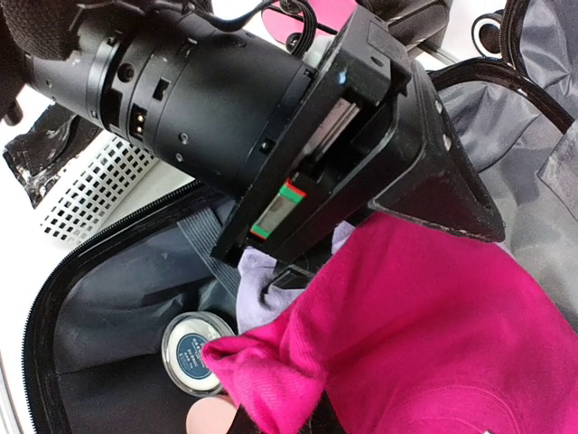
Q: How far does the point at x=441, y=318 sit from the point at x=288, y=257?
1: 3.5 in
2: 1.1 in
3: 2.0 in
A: 1
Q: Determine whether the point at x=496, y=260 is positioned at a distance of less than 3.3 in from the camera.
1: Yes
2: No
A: 2
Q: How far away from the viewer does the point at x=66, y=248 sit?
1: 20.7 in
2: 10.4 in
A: 2
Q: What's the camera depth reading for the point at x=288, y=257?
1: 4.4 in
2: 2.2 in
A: 1
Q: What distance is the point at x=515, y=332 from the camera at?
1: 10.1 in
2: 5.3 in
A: 2
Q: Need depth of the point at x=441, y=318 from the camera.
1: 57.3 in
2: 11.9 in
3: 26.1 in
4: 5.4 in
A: 4
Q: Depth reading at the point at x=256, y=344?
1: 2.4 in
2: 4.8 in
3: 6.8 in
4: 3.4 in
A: 4
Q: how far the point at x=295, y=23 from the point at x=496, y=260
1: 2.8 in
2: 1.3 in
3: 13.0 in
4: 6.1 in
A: 3
